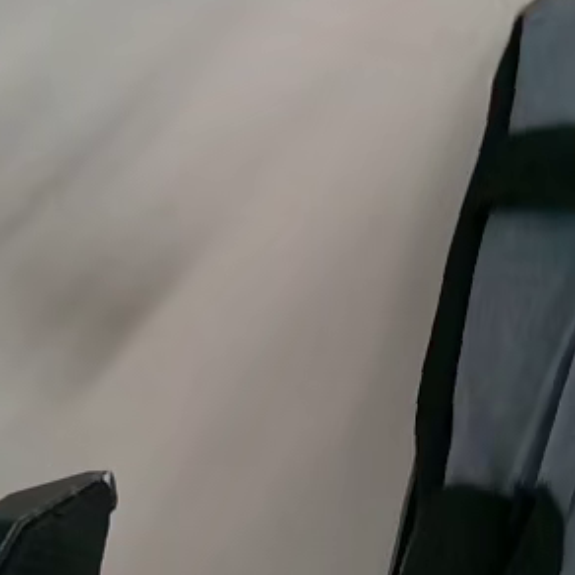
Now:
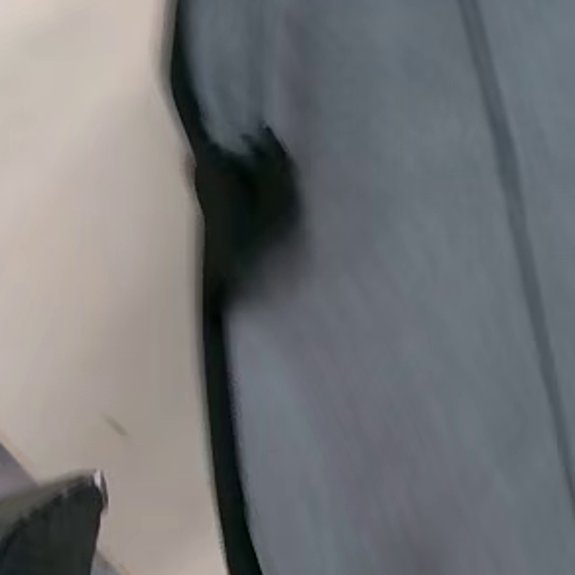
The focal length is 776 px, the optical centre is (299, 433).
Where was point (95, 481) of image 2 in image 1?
on the gripper
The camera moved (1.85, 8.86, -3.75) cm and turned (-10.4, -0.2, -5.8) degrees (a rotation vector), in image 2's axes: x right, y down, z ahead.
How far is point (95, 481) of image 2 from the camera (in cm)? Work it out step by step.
Match in image 1: it moves with the camera, so can't triangulate
Depth ~ 10.4 cm
